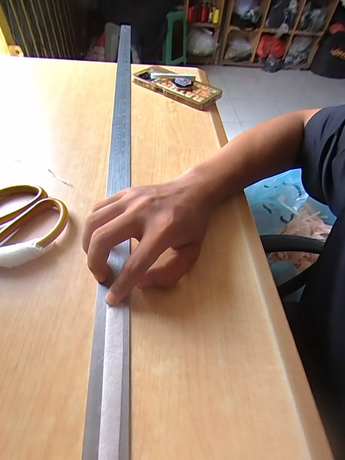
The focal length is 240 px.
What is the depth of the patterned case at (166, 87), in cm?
48.6
